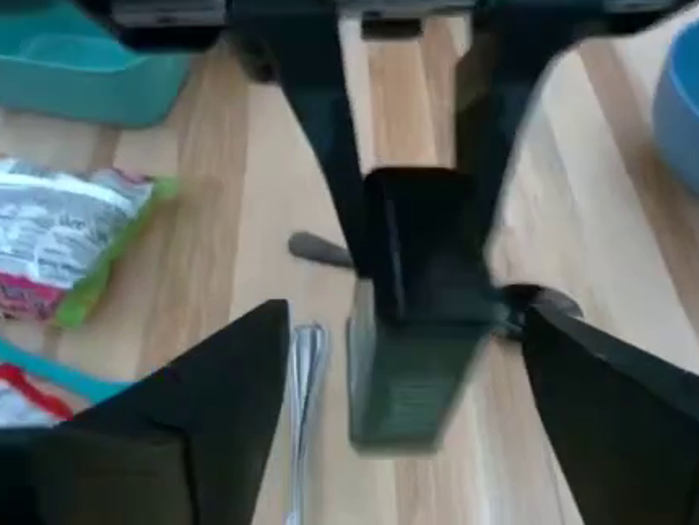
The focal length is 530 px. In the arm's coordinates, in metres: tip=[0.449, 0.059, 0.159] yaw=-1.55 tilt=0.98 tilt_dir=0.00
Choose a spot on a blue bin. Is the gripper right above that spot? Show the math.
Blue bin: at (93, 72)
Going straight down, the gripper lands at: (391, 405)
Error right in the picture: about -0.171 m
Error up in the picture: about 0.222 m
Picture right, in the arm's axes = (cos(yaw), sin(yaw)) = (cos(-1.55), sin(-1.55)) = (0.021, -1.000)
Picture up, in the arm's axes = (-sin(yaw), cos(yaw)) = (1.000, 0.021)
Move = error right * picture right + error up * picture up = -0.171 * (0.021, -1.000) + 0.222 * (1.000, 0.021) = (0.218, 0.176) m
Target = tip + move = (0.449, 0.059) + (0.218, 0.176) = (0.667, 0.235) m
Distance to move = sqrt(0.218^2 + 0.176^2) = 0.280 m
Lined up (within 0.02 m)? 0.280 >= 0.02, so no
